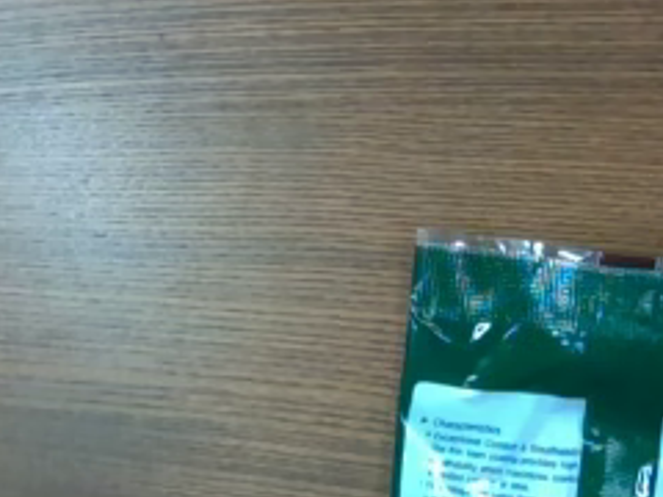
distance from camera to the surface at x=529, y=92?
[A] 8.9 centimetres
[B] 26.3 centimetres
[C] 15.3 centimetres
[B]
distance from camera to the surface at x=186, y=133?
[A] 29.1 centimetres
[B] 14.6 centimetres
[A]
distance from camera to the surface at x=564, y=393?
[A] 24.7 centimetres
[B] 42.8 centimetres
[A]
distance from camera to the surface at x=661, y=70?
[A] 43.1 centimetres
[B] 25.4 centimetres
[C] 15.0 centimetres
[B]
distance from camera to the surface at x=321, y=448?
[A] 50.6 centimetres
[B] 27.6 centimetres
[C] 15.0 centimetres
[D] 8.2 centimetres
[B]
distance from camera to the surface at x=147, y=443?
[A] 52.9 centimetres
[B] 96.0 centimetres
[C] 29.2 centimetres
[C]
